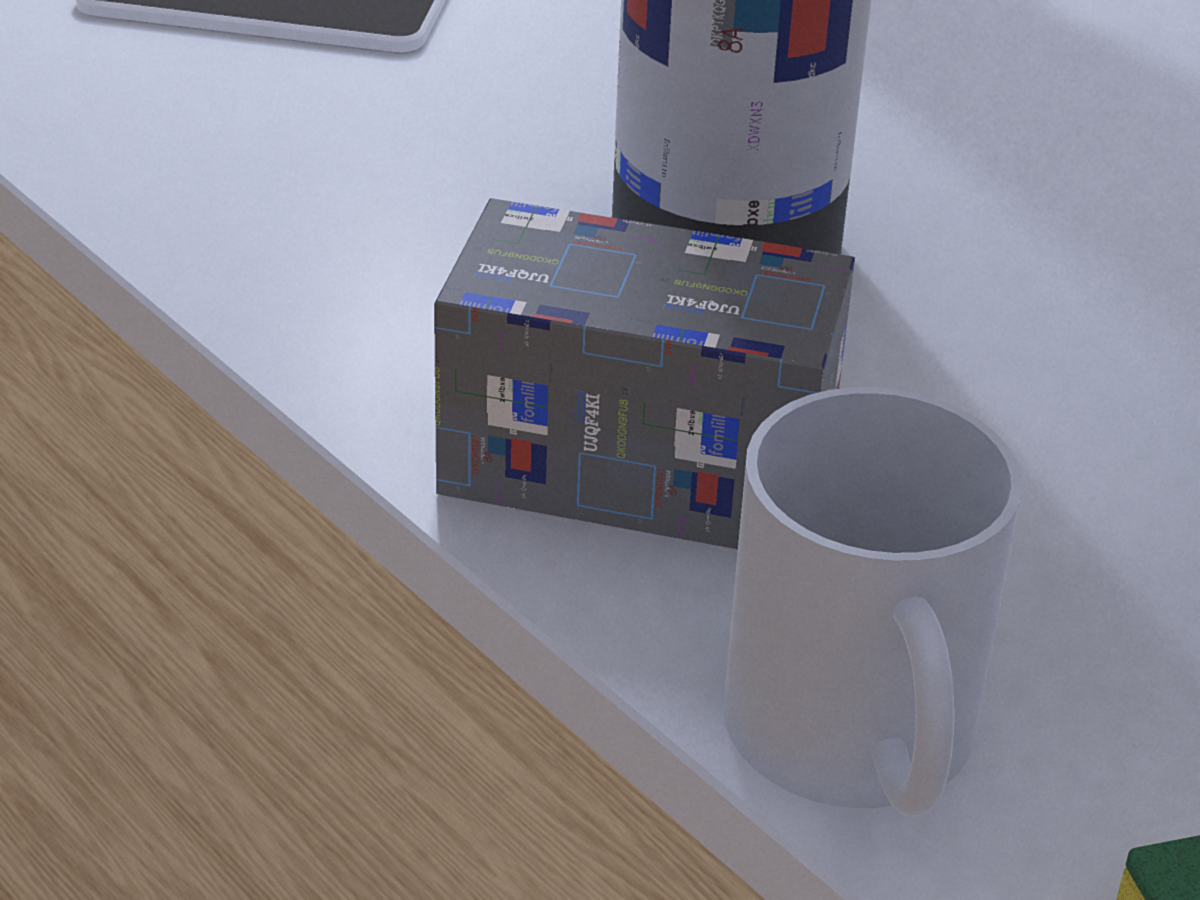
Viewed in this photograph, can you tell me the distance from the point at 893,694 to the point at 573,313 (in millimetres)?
162

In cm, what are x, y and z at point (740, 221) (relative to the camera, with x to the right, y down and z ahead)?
(5.0, -8.1, 83.5)

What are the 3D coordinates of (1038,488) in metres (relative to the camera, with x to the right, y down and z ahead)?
(0.148, 0.013, 0.788)

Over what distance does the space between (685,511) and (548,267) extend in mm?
90

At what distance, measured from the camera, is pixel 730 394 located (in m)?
0.720

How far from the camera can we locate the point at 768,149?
0.817 metres

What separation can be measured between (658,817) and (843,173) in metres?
0.831

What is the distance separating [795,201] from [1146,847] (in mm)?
294

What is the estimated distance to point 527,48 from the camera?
1014 millimetres

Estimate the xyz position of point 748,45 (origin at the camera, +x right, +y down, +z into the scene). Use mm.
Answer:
(50, -137, 791)

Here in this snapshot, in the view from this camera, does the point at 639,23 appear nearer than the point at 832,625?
No

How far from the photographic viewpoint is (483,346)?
73.2 cm

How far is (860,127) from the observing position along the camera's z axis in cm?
97.1

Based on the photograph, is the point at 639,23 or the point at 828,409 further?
the point at 639,23

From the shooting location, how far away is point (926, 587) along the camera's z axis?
0.620m

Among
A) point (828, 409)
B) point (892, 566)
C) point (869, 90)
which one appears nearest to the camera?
point (892, 566)

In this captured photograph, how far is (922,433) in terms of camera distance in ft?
2.210

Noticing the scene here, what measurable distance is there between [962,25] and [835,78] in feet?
0.825

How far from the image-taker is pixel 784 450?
66.9 centimetres

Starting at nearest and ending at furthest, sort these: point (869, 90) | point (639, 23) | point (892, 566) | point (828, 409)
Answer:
1. point (892, 566)
2. point (828, 409)
3. point (639, 23)
4. point (869, 90)

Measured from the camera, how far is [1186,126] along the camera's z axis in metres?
0.981

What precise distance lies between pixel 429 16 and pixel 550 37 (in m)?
0.053

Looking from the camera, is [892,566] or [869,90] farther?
[869,90]
